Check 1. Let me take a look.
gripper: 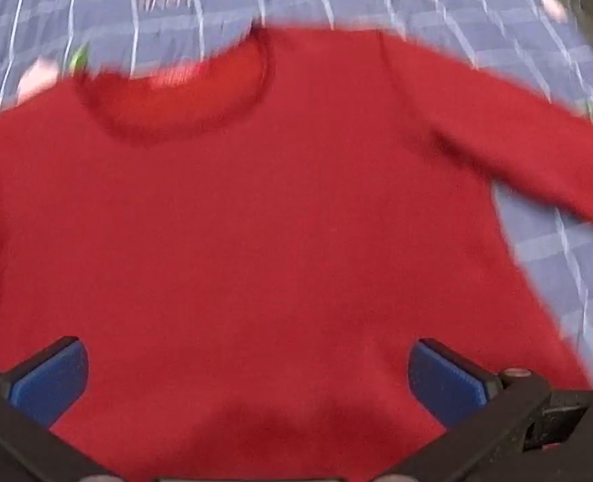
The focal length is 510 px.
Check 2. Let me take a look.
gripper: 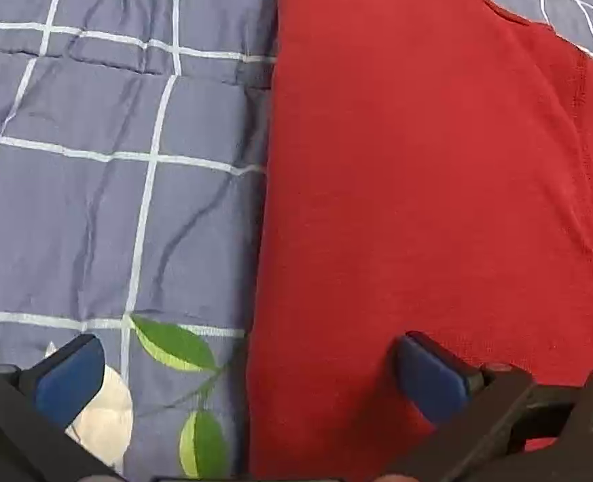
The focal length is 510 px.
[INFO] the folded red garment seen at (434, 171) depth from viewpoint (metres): 0.187
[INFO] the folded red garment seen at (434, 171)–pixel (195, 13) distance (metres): 0.140
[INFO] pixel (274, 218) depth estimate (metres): 0.179
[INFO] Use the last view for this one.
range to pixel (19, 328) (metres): 0.156
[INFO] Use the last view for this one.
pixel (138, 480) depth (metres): 0.156
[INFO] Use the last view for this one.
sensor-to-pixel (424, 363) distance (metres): 0.131
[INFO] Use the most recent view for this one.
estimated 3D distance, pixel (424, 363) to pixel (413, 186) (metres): 0.074
